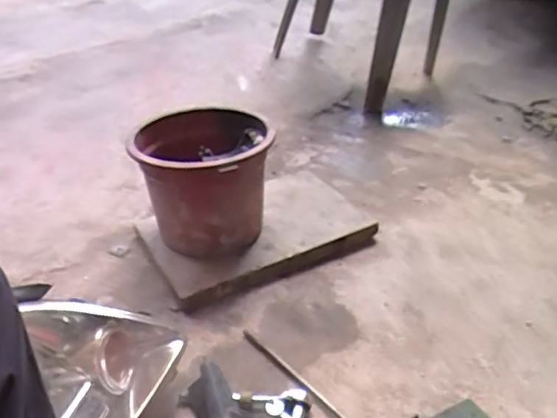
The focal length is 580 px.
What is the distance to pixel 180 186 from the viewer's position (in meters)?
0.97

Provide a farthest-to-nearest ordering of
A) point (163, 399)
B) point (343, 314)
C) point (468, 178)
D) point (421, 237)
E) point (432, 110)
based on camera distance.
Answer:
point (432, 110)
point (468, 178)
point (421, 237)
point (343, 314)
point (163, 399)

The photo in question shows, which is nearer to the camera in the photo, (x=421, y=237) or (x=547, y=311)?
(x=547, y=311)

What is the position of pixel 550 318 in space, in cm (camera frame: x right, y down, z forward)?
(46.3, 18.7, 98.3)

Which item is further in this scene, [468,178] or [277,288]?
[468,178]

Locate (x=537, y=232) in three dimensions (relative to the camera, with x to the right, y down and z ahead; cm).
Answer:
(55.2, 4.9, 122.9)

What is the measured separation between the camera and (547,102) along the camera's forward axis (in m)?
1.89

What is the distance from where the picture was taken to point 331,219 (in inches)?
44.91

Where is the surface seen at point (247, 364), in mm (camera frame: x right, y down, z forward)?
(-47, 240, 888)

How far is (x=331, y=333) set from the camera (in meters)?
0.95

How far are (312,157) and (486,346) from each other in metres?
0.71

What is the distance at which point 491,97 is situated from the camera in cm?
215.0

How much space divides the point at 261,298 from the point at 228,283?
0.07 m

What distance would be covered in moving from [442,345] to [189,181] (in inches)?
19.55

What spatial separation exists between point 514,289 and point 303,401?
0.48 m

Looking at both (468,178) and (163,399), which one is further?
(468,178)

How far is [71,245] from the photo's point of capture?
1142mm

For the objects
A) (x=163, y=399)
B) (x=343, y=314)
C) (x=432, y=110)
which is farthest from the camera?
(x=432, y=110)

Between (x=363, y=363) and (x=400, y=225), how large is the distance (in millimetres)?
381

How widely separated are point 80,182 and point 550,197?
41.66 inches

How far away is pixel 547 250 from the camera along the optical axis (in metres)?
1.16

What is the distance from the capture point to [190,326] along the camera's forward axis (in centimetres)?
95.7

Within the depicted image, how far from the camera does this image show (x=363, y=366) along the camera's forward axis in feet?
2.91
